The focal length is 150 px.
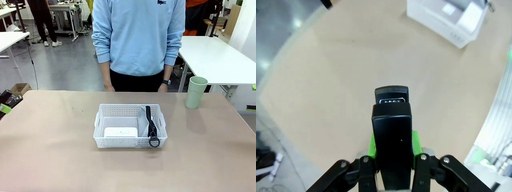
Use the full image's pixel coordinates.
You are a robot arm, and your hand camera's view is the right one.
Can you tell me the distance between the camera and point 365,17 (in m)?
0.393

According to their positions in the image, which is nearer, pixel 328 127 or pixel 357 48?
pixel 328 127

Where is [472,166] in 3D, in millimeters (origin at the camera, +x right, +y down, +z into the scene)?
(315, 243, 407)

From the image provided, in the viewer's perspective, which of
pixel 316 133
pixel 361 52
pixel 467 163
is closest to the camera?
pixel 316 133

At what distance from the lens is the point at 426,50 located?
37.3 cm

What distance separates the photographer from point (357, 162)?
0.109 m

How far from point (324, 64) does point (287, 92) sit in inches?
5.31

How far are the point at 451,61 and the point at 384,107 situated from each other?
33.0 centimetres

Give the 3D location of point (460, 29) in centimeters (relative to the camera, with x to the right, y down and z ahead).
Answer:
(20.1, -18.0, 31.4)

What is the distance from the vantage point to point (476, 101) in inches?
13.57

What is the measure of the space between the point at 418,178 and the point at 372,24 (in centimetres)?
40.7

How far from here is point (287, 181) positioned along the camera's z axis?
3.317 ft

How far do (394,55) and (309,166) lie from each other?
1.194m

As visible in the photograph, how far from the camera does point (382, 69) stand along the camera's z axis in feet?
1.180

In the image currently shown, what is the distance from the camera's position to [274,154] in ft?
3.467

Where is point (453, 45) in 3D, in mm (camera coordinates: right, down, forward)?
(204, -154, 376)

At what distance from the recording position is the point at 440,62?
36.6cm

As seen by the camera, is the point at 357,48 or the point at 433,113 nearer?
the point at 433,113

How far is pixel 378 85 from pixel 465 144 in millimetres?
274

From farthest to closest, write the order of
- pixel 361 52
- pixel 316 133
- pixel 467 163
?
pixel 467 163, pixel 361 52, pixel 316 133

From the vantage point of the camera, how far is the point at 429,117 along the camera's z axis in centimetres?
33.6

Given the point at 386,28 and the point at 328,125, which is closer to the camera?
the point at 328,125

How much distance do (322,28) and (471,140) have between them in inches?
21.22
